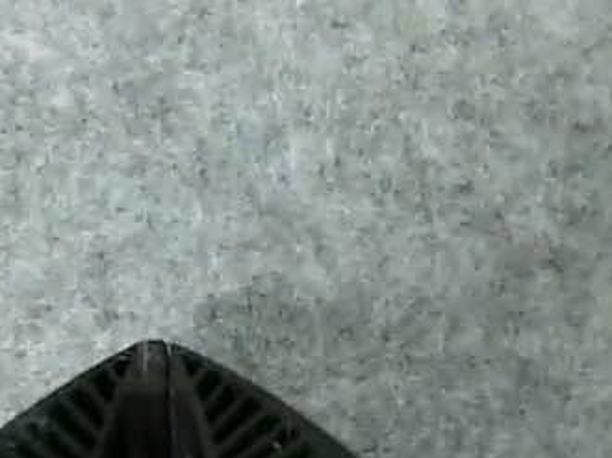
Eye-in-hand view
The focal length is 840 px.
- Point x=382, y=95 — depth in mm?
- 134 mm
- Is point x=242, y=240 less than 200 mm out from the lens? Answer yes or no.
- Yes
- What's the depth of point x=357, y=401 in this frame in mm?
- 131 mm
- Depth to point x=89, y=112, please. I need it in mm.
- 135 mm
